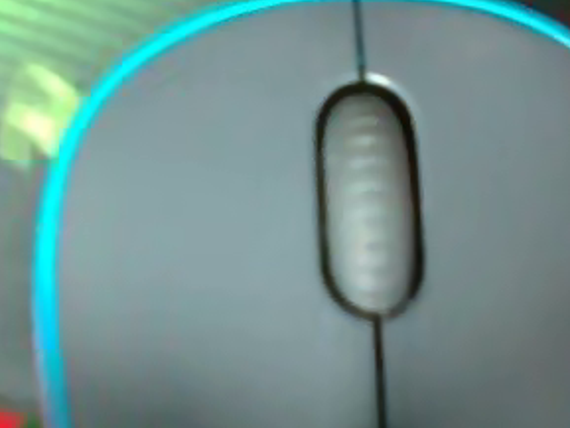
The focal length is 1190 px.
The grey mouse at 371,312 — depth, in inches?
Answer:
~4in
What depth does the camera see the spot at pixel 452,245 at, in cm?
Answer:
~10cm
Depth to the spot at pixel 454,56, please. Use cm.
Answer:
~10cm
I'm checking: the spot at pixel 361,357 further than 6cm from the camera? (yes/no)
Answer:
yes
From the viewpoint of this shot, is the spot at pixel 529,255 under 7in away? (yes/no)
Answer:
yes
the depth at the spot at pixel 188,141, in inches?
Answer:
~4in
